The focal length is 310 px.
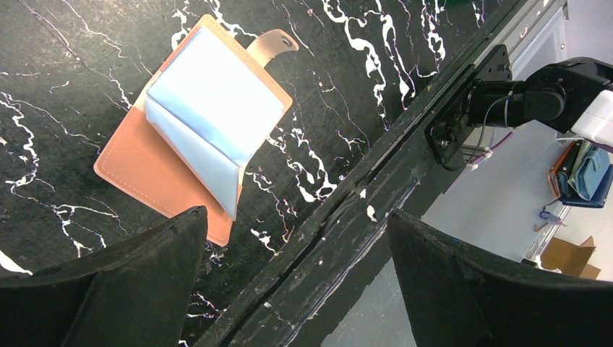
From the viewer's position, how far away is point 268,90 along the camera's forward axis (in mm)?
275

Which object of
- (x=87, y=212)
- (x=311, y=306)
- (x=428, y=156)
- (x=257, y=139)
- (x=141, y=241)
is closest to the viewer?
(x=141, y=241)

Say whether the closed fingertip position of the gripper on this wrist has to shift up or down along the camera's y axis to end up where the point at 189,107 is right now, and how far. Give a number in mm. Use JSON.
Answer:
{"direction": "up", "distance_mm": 71}

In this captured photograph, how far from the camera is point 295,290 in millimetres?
362

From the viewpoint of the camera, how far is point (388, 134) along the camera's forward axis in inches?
15.05

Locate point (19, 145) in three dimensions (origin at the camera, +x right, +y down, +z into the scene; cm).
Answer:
(-18.3, -2.0, 20.0)

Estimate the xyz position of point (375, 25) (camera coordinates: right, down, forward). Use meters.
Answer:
(0.080, -0.162, 0.333)

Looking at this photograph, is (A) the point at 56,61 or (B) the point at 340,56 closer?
(A) the point at 56,61

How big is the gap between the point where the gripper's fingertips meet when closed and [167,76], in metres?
0.155

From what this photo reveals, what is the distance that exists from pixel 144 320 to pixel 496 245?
2.250ft

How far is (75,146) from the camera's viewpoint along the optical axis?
0.709 feet

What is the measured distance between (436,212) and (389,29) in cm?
27.6

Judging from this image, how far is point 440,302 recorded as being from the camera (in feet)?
0.311

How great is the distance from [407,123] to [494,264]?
339mm

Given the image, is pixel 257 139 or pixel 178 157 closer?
pixel 178 157

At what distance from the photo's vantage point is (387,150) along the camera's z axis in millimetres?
390

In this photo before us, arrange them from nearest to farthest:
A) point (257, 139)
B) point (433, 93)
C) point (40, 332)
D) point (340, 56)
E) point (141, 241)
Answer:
point (40, 332)
point (141, 241)
point (257, 139)
point (340, 56)
point (433, 93)

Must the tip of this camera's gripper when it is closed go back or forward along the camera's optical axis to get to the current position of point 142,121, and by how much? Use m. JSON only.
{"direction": "forward", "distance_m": 0.069}

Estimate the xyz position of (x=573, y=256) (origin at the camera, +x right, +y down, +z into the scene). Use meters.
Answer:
(1.544, 0.455, 1.746)

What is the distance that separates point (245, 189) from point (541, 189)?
68.8cm

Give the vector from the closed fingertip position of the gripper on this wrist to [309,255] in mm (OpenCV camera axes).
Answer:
(13, 73, 212)

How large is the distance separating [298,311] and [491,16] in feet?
1.587

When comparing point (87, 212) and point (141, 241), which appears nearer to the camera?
point (141, 241)

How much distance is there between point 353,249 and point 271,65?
0.800 ft

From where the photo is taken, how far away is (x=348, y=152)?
0.354 m

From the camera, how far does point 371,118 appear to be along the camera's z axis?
361mm

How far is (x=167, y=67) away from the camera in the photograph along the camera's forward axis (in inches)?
9.05
